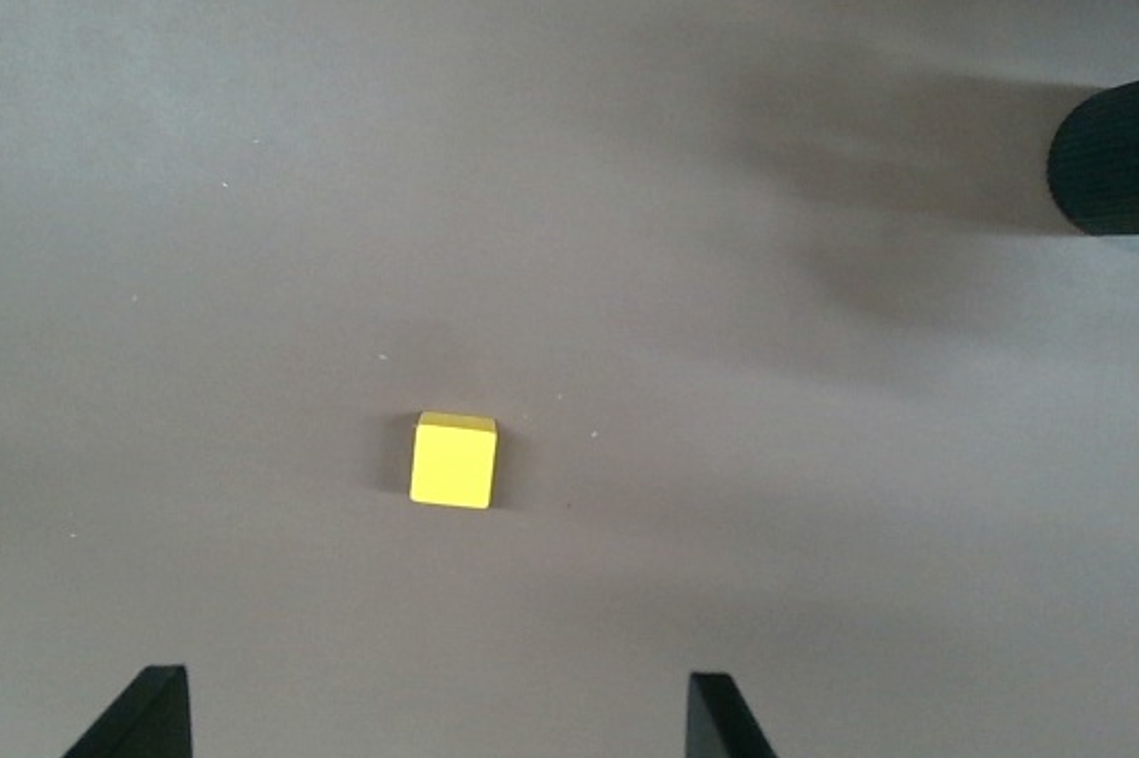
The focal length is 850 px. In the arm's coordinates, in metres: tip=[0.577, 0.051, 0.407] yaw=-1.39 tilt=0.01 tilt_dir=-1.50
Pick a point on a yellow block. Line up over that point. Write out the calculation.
Yellow block: at (456, 445)
Spot straight below the gripper: (472, 401)
Error right in the image ≈ -0.010 m
Error up in the image ≈ -0.021 m
Image right, in the arm's axes = (cos(yaw), sin(yaw)) = (cos(-1.39), sin(-1.39)) = (0.180, -0.984)
Image up, in the arm's axes = (-sin(yaw), cos(yaw)) = (0.984, 0.180)
Move = error right · image right + error up · image up = -0.010 · (0.180, -0.984) + (-0.021) · (0.984, 0.180) = (-0.022, 0.006) m
Target = tip + move = (0.577, 0.051) + (-0.022, 0.006) = (0.555, 0.057) m
Length of the move = √((-0.022)² + 0.006²) = 0.023 m
Already lined up (within 0.02 m)? 0.023 ≥ 0.02, so no
